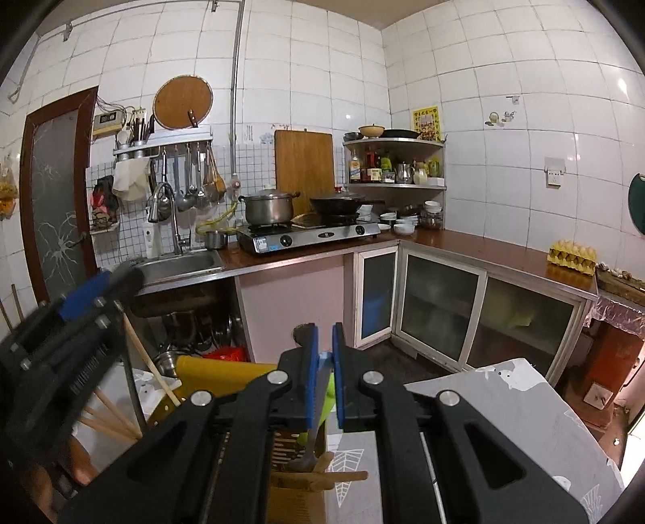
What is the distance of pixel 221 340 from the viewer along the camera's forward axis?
1315 millimetres

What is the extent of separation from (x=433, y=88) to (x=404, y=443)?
6.991 ft

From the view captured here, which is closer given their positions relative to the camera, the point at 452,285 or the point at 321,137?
the point at 452,285

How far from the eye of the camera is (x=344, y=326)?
4.623 feet

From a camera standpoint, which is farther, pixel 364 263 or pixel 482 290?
pixel 364 263

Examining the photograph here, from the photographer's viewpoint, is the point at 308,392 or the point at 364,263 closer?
the point at 308,392

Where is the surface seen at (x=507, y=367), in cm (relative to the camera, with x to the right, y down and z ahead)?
(33.2, 18.6, 32.8)

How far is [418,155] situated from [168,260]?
179.5cm

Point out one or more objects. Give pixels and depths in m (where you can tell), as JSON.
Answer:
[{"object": "wall tiles", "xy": [504, 57]}, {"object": "pot", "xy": [267, 208], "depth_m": 1.140}, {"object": "table cover", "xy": [504, 406], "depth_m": 0.254}, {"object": "basket", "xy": [217, 372], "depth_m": 0.174}]

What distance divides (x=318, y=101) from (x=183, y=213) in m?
1.196

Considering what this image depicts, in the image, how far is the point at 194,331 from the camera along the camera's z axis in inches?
44.48

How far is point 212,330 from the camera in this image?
1.347 metres

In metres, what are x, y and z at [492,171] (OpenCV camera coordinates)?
(1.100, -0.604, 1.261)

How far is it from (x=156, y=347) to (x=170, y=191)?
0.980m

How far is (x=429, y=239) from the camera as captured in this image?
135.3 centimetres

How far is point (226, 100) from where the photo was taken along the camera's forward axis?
1.201 meters

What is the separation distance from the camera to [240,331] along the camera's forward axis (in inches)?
43.36

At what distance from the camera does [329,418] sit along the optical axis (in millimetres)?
286
